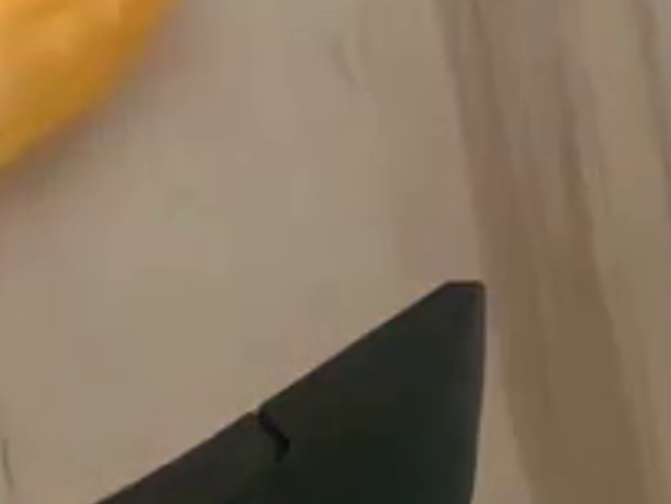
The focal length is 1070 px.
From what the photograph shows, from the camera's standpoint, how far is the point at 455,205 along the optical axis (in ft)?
0.777

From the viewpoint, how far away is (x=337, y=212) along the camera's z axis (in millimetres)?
232

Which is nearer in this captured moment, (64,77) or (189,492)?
(189,492)

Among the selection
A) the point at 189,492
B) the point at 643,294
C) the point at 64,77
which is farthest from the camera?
the point at 643,294

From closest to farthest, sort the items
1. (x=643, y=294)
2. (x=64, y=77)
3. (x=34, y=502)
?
(x=64, y=77) → (x=34, y=502) → (x=643, y=294)

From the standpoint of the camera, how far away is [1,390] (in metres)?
0.221

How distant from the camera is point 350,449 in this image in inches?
2.89

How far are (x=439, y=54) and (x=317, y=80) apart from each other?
2.7 centimetres

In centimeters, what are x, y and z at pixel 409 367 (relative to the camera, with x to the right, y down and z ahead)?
(0.6, 0.9, 8.6)

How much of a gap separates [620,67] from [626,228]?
0.038 meters

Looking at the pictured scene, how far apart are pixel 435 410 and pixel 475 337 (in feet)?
0.052

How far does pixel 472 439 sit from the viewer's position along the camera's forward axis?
100mm

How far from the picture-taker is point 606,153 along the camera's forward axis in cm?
24.3

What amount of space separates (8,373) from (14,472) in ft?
0.059

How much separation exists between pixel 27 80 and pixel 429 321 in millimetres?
110

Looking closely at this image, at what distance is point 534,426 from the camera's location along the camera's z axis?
0.778ft

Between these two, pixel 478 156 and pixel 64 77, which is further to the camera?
pixel 478 156

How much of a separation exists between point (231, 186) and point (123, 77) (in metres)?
0.030

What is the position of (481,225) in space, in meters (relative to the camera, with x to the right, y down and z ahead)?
(0.032, -0.006, 0.237)

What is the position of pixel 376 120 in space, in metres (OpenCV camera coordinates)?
(0.009, -0.028, 0.235)

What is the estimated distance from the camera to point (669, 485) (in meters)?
0.241

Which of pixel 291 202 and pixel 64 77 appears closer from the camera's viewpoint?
pixel 64 77

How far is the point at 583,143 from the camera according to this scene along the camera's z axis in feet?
0.795
